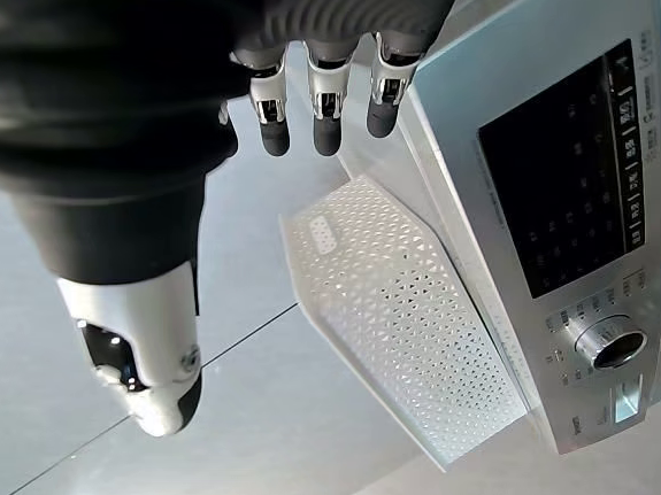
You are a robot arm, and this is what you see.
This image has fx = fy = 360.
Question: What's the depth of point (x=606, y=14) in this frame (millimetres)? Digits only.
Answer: 203

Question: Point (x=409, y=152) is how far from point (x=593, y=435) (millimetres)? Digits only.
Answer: 395

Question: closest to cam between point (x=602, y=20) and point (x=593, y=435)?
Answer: point (x=602, y=20)

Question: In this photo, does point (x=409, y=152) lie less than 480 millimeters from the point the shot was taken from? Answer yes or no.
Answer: yes

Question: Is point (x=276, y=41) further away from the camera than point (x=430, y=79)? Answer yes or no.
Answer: no

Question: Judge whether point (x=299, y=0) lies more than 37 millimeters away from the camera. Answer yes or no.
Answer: yes

